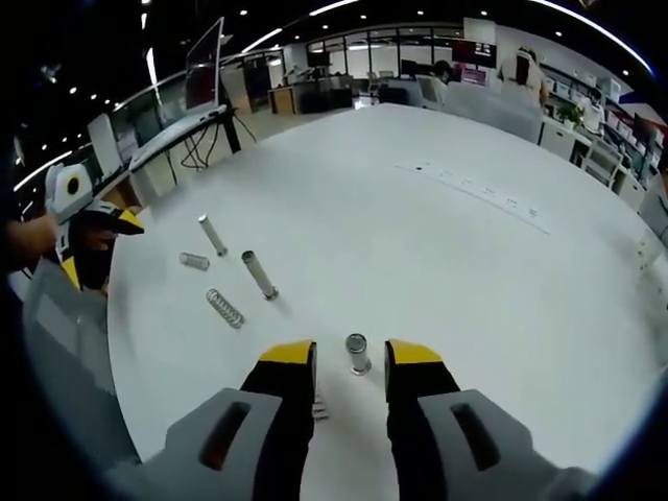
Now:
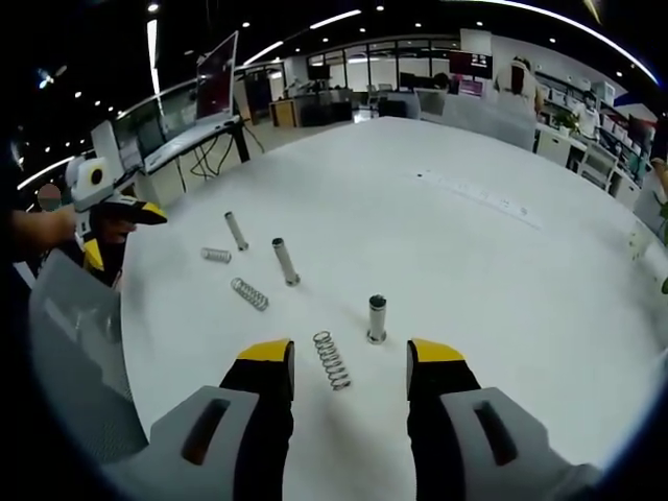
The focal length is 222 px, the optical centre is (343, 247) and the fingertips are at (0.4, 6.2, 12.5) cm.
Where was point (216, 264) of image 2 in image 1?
[195, 270]
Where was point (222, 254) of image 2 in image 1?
[200, 260]
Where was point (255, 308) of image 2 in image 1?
[229, 325]
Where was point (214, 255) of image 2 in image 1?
[193, 260]
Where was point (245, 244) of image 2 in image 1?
[224, 249]
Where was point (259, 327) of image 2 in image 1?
[234, 346]
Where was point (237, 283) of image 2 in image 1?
[212, 295]
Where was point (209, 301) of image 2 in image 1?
[186, 313]
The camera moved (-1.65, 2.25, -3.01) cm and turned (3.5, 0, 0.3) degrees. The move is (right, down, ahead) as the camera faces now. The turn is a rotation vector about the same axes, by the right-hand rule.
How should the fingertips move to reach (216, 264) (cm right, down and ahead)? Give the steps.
In image 1: (195, 270)
Lens distortion: too large to triangulate
Estimated depth ≈ 27.0 cm
Right of the camera ≈ -17.5 cm
Down from the camera ≈ 2.4 cm
Offset = (right, down, depth) − fingertips = (-17.5, 2.4, 27.0) − (0.4, 6.2, 12.5) = (-17.9, -3.8, 14.5) cm
Between the fingers? no
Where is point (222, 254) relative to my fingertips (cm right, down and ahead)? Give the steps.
In image 1: (200, 260)
Lens distortion: too large to triangulate
Estimated depth ≈ 27.0 cm
Right of the camera ≈ -16.4 cm
Down from the camera ≈ 0.9 cm
Offset = (right, down, depth) − fingertips = (-16.4, 0.9, 27.0) − (0.4, 6.2, 12.5) = (-16.8, -5.3, 14.5) cm
Between the fingers? no
